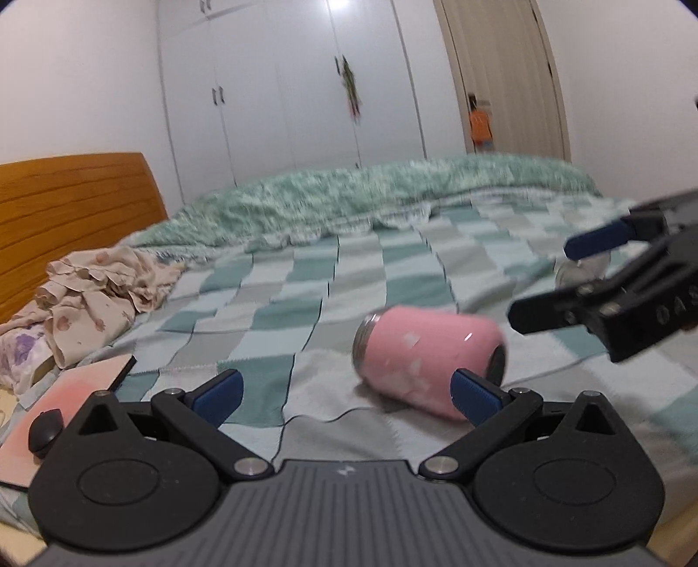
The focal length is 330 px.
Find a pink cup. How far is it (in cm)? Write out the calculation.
Position in the image: (408, 353)
Edges: (416, 407), (440, 311)
Apparent size = sqrt((440 - 416)^2 + (407 - 311)^2) = 99 px
Actual size: about 7.5 cm
Depth = focal length * actual size / apparent size = 330 * 7.5 / 99 = 25.0 cm
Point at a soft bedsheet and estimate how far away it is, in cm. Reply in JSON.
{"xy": [277, 315], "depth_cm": 47.4}
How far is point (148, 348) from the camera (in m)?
0.433
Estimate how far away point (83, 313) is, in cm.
50.5
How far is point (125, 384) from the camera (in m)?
0.352
